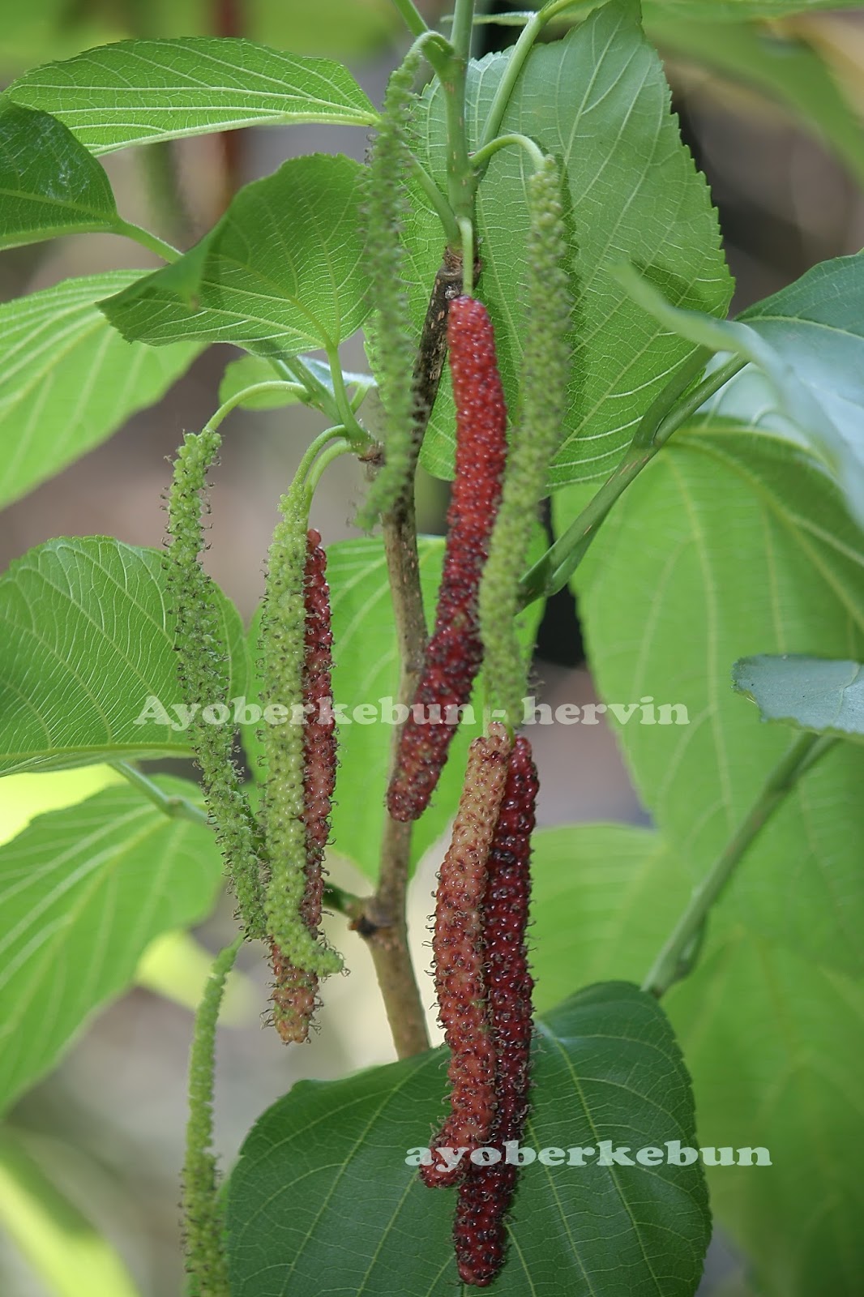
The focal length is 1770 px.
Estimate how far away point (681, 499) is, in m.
0.383
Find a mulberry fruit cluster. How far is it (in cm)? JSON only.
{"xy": [487, 995], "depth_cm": 26.9}
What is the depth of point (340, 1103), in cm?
30.8
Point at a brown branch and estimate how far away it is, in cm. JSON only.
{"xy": [410, 652], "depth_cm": 29.0}
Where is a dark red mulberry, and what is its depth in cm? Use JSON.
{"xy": [503, 1026], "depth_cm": 26.8}
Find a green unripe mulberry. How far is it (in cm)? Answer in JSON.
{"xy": [529, 434], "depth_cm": 25.1}
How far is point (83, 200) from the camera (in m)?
0.276
